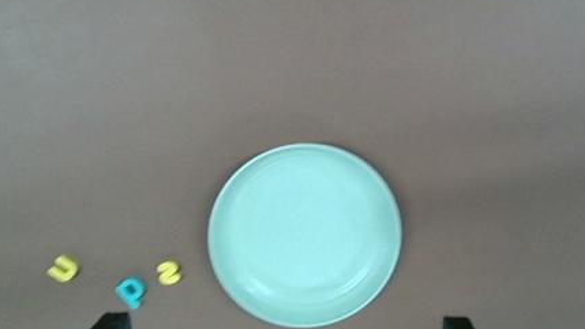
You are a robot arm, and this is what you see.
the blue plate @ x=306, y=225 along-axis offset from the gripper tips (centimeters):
40
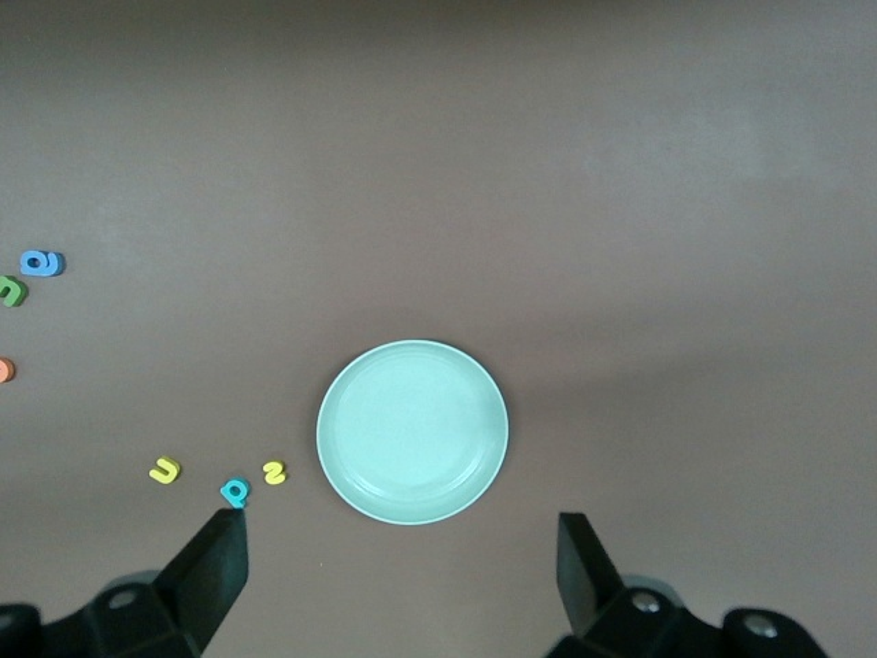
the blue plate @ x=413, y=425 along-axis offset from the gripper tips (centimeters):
40
